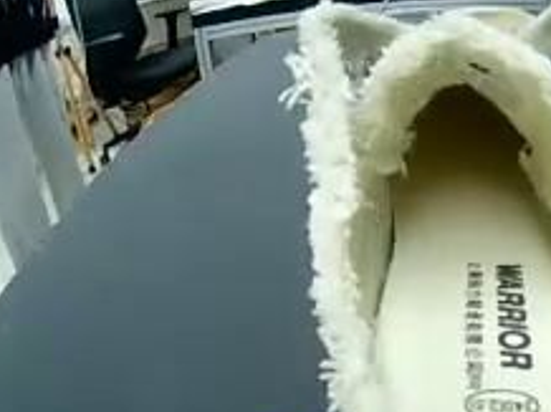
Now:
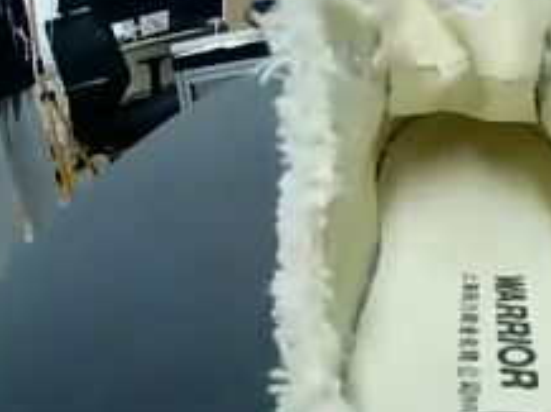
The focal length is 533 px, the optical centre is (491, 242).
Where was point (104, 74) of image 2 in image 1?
[121, 29]
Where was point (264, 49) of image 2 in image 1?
[282, 6]
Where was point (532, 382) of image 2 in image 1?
[526, 364]
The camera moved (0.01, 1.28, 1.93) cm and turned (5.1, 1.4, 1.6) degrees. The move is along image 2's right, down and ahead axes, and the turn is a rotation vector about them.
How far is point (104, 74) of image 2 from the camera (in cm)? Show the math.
Match in image 1: (121, 29)
Lens distortion: too large to triangulate
Depth ≈ 184.5 cm
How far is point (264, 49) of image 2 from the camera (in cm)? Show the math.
Match in image 1: (282, 6)
Lens distortion: too large to triangulate
Depth ≈ 122.1 cm
